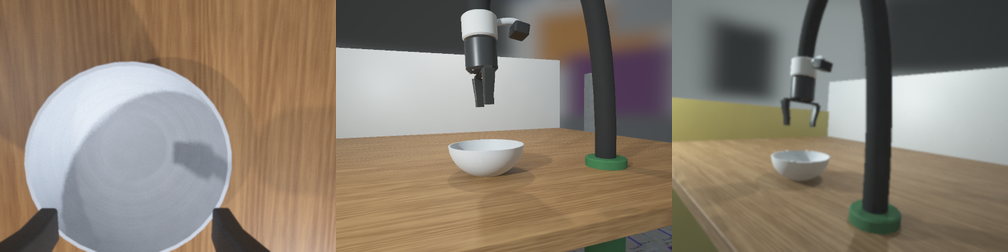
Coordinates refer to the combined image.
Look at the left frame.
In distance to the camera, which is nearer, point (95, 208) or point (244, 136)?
point (95, 208)

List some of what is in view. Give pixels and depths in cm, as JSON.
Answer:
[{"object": "bowl", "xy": [128, 159], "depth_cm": 28.9}]

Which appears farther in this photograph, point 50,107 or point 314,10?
point 314,10

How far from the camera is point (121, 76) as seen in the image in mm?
245

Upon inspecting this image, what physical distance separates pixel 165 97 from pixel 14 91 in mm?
139

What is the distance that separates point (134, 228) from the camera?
271 millimetres

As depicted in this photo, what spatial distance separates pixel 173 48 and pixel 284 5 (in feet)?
0.363

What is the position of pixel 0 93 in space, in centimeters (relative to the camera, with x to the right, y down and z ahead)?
(-15.3, -2.9, 27.3)

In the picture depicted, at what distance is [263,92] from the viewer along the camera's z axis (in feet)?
0.957

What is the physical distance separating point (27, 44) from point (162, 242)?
0.211m

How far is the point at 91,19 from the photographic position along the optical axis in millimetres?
268

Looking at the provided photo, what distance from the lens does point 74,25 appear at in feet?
0.877

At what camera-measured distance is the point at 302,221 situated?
320 mm

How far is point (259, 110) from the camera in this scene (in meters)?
0.294

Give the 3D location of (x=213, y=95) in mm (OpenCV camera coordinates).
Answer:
(44, -29, 288)

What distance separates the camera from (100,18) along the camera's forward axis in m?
0.268

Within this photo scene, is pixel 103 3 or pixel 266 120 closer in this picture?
pixel 103 3

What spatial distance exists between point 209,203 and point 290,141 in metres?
0.113
